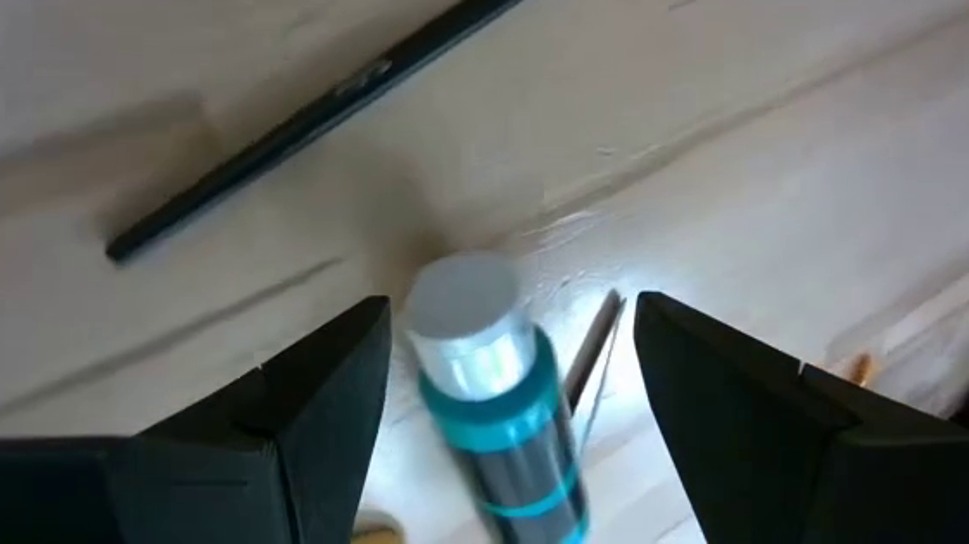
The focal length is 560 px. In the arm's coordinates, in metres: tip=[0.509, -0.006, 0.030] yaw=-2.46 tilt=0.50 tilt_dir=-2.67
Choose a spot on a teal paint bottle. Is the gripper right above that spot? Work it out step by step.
Teal paint bottle: pixel (487, 380)
Spot straight below the gripper: (503, 301)
Gap right in the picture ≈ -0.006 m
Gap up in the picture ≈ -0.014 m
Picture right, in the arm's axes = (cos(yaw), sin(yaw)) = (cos(-2.46), sin(-2.46)) = (-0.777, -0.630)
Picture up, in the arm's axes = (-sin(yaw), cos(yaw)) = (0.630, -0.777)
Move = gap right × picture right + gap up × picture up = -0.006 × (-0.777, -0.630) + (-0.014) × (0.630, -0.777) = (-0.004, 0.015) m
New position = tip + move = (0.509, -0.006) + (-0.004, 0.015) = (0.505, 0.009) m
Length of the move = √((-0.004)² + 0.015²) = 0.016 m
Lined up (within 0.02 m)? 0.016 < 0.02, so yes
